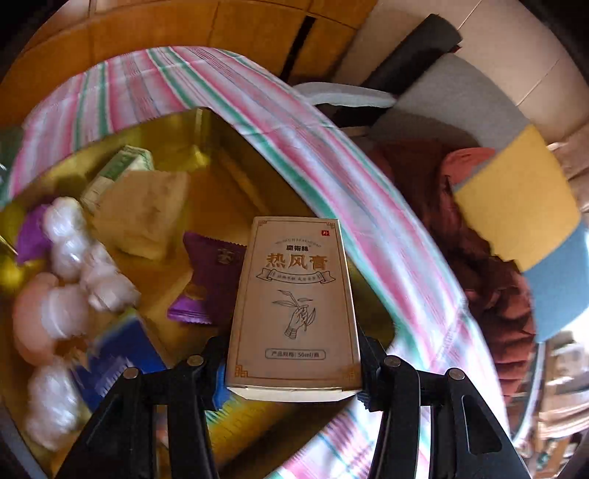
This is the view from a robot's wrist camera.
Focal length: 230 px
Question: Depth reading at the shallow gold metal tin seen at <235, 173>? [inches] Answer in a sentence.
Answer: In this image, the depth of the shallow gold metal tin seen at <235, 173> is roughly 8 inches.

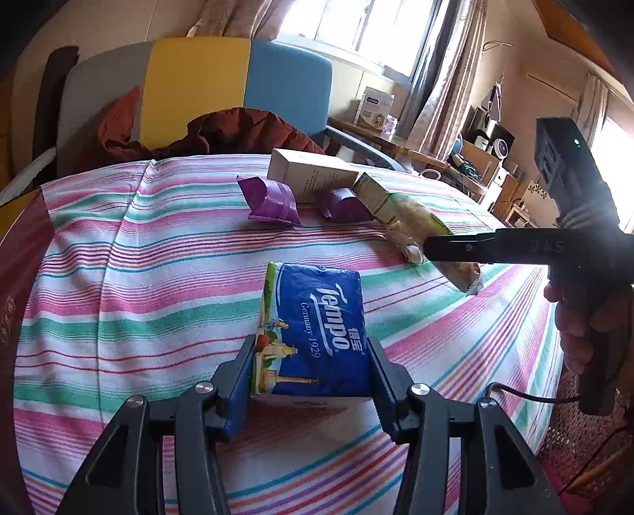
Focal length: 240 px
Question: Depth reading at the spot at <295, 237>? [inches] Answer in a sentence.
Answer: In this image, the depth of the spot at <295, 237> is roughly 8 inches.

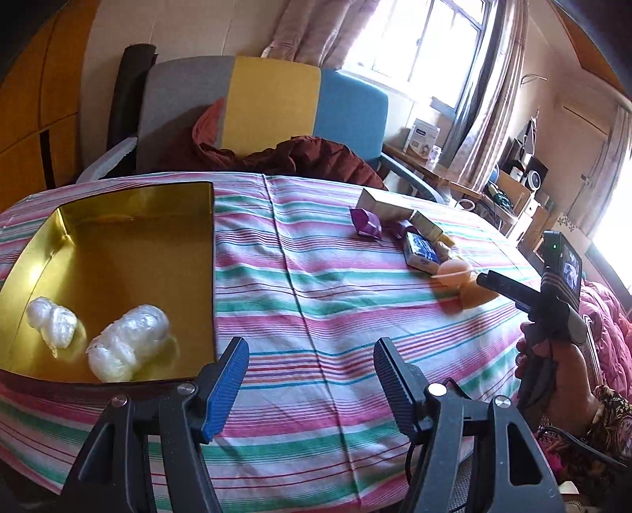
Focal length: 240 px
Question: Depth reading at the gold tin seen at <205, 245>? [inches] Answer in a sentence.
Answer: In this image, the depth of the gold tin seen at <205, 245> is roughly 11 inches.

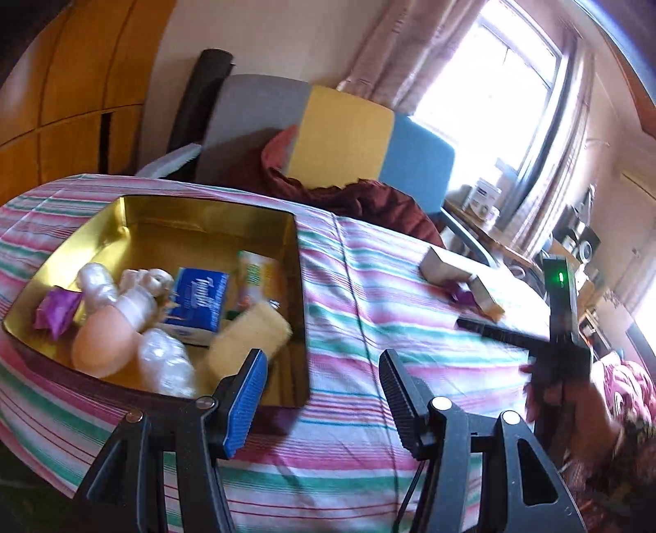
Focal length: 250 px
Question: Depth reading at the yellow sponge seen at <250, 332>? [inches] Answer in a sentence.
Answer: In this image, the depth of the yellow sponge seen at <250, 332> is roughly 6 inches.

